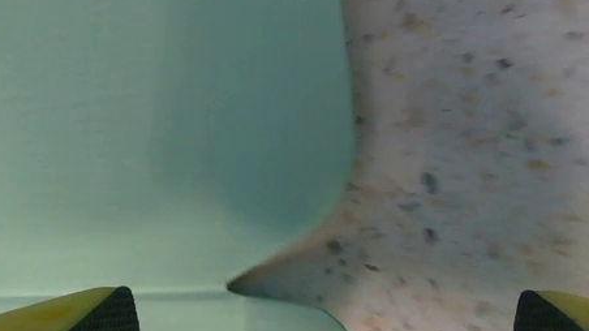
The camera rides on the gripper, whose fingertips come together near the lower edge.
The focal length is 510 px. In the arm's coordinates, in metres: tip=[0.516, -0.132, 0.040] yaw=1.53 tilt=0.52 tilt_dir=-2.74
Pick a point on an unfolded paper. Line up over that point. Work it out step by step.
Unfolded paper: at (59, 78)
Where the gripper would land: (353, 277)
Error right in the picture: about -0.081 m
Error up in the picture: about 0.048 m
Picture right, in the arm's axes = (cos(yaw), sin(yaw)) = (cos(1.53), sin(1.53)) = (0.041, 0.999)
Picture up, in the arm's axes = (-sin(yaw), cos(yaw)) = (-0.999, 0.041)
Move = error right * picture right + error up * picture up = -0.081 * (0.041, 0.999) + 0.048 * (-0.999, 0.041) = (-0.051, -0.079) m
Target = tip + move = (0.516, -0.132) + (-0.051, -0.079) = (0.465, -0.211) m
Length of the move = sqrt((-0.051)^2 + (-0.079)^2) = 0.094 m
Already lined up (within 0.02 m)? 0.094 >= 0.02, so no
